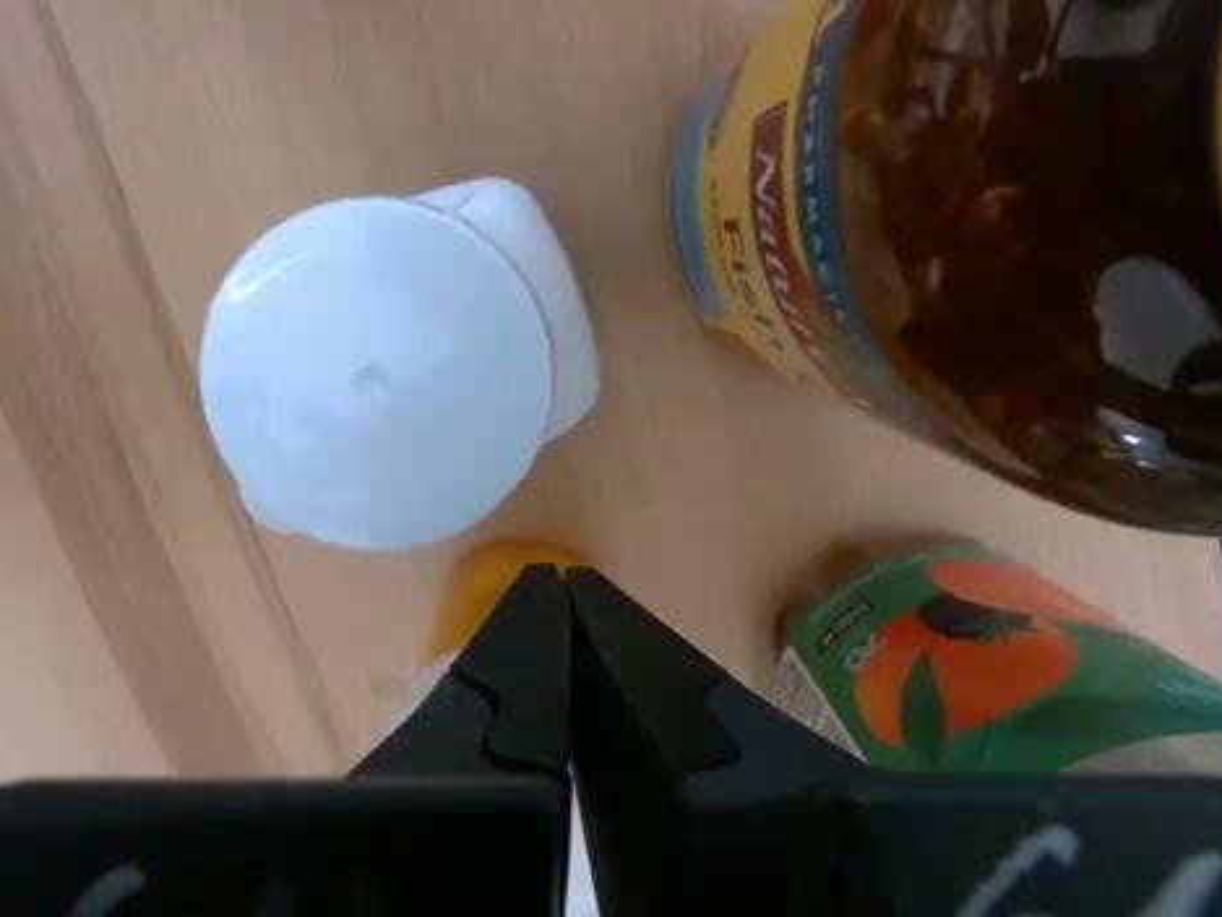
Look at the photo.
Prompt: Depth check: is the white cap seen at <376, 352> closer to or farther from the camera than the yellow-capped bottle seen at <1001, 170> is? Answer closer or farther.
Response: farther

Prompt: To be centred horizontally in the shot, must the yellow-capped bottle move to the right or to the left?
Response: left

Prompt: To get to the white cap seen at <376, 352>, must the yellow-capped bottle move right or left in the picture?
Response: left

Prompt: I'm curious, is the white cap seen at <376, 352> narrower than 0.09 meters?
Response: yes

